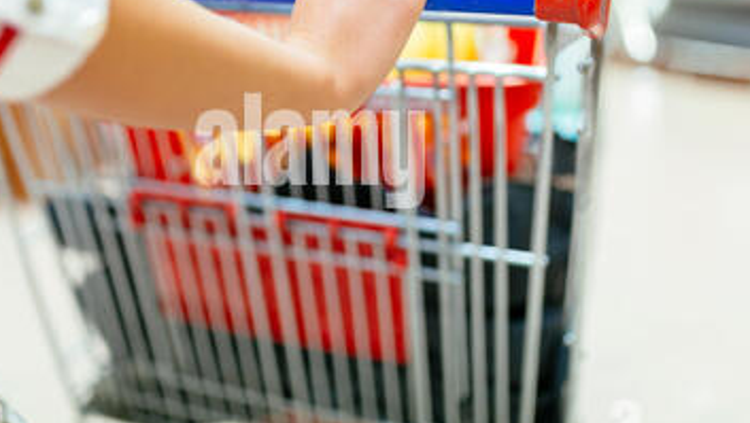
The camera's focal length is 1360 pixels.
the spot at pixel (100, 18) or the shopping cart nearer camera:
spot at pixel (100, 18)
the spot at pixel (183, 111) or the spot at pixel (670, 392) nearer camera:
spot at pixel (183, 111)
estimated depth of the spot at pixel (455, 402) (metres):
1.5
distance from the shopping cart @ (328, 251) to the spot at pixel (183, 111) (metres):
0.7
